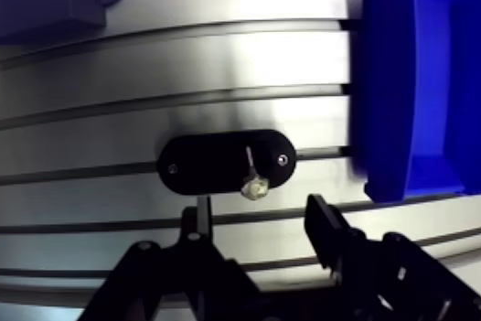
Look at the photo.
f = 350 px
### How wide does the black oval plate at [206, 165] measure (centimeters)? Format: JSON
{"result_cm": 5}

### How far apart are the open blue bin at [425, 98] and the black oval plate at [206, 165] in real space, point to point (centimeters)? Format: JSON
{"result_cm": 19}

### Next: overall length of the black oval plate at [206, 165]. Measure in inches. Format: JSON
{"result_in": 4}

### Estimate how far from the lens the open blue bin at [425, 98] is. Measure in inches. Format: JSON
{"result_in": 10}

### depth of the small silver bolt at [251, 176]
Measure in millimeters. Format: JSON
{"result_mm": 220}

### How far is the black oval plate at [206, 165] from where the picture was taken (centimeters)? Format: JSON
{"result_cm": 26}

